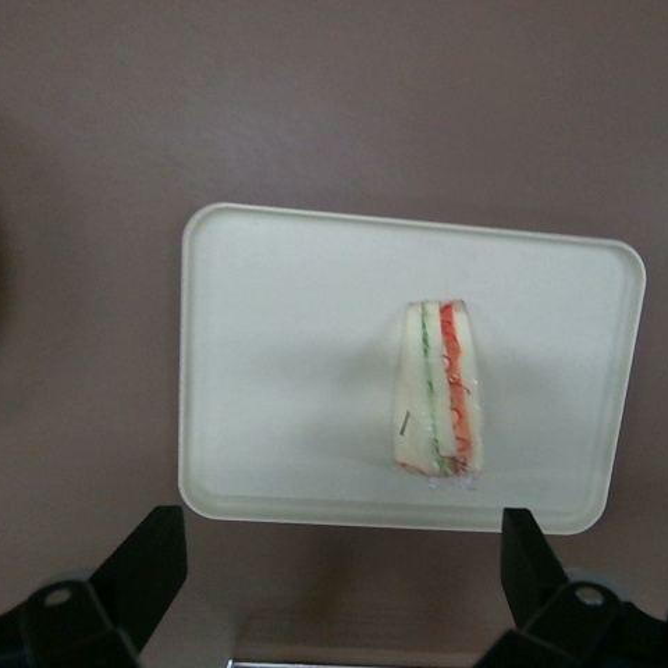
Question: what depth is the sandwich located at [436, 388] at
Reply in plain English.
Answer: The camera is separated from the sandwich located at [436, 388] by 40.0 cm.

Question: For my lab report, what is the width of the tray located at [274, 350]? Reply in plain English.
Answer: To fit around the tray located at [274, 350], the fingers should spread 26.9 cm.

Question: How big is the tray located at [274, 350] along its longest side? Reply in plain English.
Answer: In the real world, the longest dimension of the tray located at [274, 350] is about 38.6 cm.

